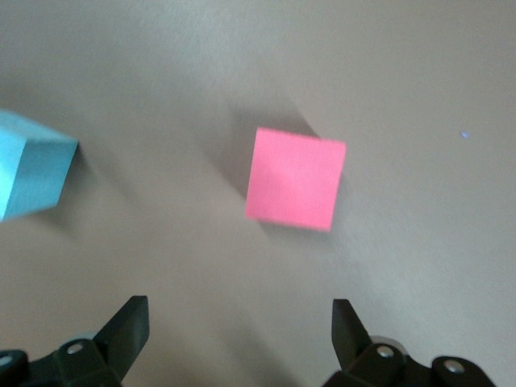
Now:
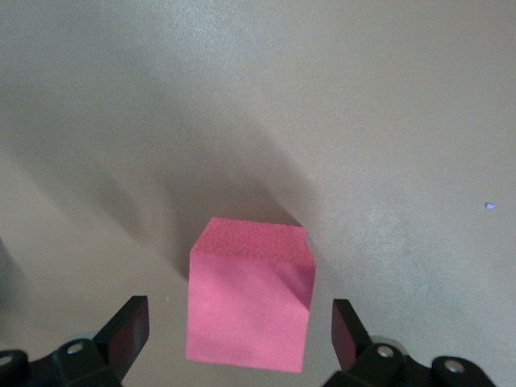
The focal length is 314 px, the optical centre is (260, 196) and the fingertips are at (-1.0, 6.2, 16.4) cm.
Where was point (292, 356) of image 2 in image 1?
[324, 217]
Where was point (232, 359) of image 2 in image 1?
[280, 217]
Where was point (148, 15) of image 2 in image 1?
out of view
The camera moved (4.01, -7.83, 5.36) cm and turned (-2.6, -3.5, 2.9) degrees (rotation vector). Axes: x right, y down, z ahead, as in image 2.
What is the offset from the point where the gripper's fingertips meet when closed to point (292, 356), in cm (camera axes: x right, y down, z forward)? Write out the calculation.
In image 1: (324, 217)
Lens distortion: small
With the camera's turn undone = (324, 217) rotated by (2.6, 3.5, -2.9) degrees = (345, 199)
Parallax in y = 199 - 356 = -157 px
Pixels from centre = 199 - 196 = 3 px
Depth = (focal length · move down - pixels from centre · move ahead) / parallax = (314 · (-7.83) - 3 · 5.36) / (-157) = (-2458.62 - 16.08) / (-157) = -2474.7 / (-157) = 15.8 cm
Right of the camera = (x - centre x) · depth / focal length = (292 - 260) · 15.8 / 314 = 1.6 cm
Down from the camera = (y - centre y) · depth / focal length = (356 - 196) · 15.8 / 314 = 8.1 cm
From the fingertips = (right, down, depth) - fingertips = (1.6, 8.1, 15.8) - (-1.0, 6.2, 16.4) = (2.6, 1.9, -0.6) cm
Between the fingers? no
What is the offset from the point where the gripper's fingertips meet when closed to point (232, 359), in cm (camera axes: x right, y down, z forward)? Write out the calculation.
In image 1: (280, 217)
Lens distortion: small
With the camera's turn undone = (280, 217) rotated by (2.6, 3.5, -2.9) degrees = (300, 201)
Parallax in y = 201 - 359 = -158 px
Pixels from centre = 201 - 196 = 5 px
Depth = (focal length · move down - pixels from centre · move ahead) / parallax = (314 · (-7.83) - 5 · 5.36) / (-158) = (-2458.62 - 26.8) / (-158) = -2485.42 / (-158) = 15.7 cm
Right of the camera = (x - centre x) · depth / focal length = (232 - 260) · 15.7 / 314 = -1.4 cm
Down from the camera = (y - centre y) · depth / focal length = (359 - 196) · 15.7 / 314 = 8.2 cm
From the fingertips = (right, down, depth) - fingertips = (-1.4, 8.2, 15.7) - (-1.0, 6.2, 16.4) = (-0.4, 2.0, -0.7) cm
Between the fingers? no
